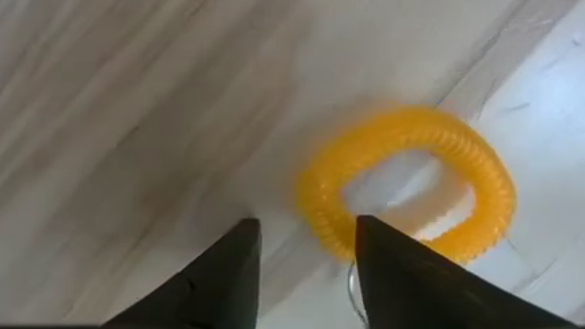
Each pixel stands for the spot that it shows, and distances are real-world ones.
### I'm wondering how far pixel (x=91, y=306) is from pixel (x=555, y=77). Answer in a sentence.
The 3D distance between pixel (x=555, y=77) and pixel (x=91, y=306) comes to 11.7 centimeters.

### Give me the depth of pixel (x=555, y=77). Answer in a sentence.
The z-distance from the camera to pixel (x=555, y=77) is 10.5 centimeters.

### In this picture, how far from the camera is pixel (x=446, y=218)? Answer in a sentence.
Pixel (x=446, y=218) is at a depth of 11.3 centimeters.

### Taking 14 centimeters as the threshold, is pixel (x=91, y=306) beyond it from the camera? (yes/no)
no

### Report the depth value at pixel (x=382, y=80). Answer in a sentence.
By my estimate, pixel (x=382, y=80) is 9.1 centimeters from the camera.

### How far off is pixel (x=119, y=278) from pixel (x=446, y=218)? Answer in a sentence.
The distance separating pixel (x=446, y=218) and pixel (x=119, y=278) is roughly 7.9 centimeters.

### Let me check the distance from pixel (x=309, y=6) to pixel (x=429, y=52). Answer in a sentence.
Pixel (x=309, y=6) and pixel (x=429, y=52) are 2.8 centimeters apart.

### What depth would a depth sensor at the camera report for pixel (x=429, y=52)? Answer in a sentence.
Pixel (x=429, y=52) appears at a camera distance of 9.2 centimeters.

